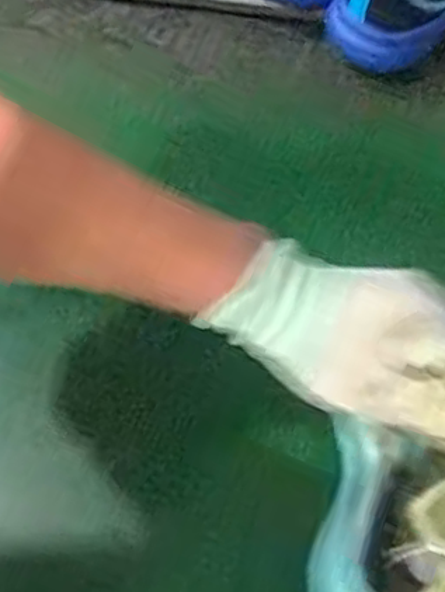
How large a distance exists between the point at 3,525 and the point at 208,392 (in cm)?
14.1

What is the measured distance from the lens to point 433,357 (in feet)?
1.297

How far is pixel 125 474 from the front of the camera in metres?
0.534

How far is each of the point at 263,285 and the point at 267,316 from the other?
15 mm

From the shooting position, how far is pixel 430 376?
39.7cm

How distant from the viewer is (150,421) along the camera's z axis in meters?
0.541

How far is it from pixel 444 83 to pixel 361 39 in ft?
0.315

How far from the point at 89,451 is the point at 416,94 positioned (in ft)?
1.161

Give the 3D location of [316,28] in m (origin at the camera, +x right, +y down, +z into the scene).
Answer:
(0.074, -0.210, 0.642)

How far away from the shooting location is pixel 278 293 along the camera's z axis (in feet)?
1.329

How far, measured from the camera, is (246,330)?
418 mm

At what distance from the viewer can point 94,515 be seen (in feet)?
1.721

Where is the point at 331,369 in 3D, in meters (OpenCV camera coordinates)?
(0.053, 0.035, 0.408)

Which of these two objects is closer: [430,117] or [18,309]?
[18,309]

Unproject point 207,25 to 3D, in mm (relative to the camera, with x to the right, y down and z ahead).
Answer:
(-13, -216, 658)

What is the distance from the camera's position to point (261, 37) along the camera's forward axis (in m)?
0.655

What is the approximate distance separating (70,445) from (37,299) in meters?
0.095

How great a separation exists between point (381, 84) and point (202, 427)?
0.301 meters

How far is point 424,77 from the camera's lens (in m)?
0.634
